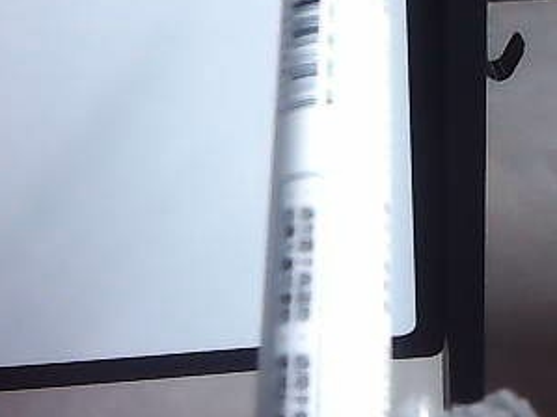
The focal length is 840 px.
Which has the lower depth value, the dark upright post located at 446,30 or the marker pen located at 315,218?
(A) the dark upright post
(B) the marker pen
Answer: (B) the marker pen
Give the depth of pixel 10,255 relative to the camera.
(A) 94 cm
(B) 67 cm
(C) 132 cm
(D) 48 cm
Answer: (D) 48 cm
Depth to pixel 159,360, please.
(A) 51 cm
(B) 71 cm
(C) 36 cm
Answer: (A) 51 cm
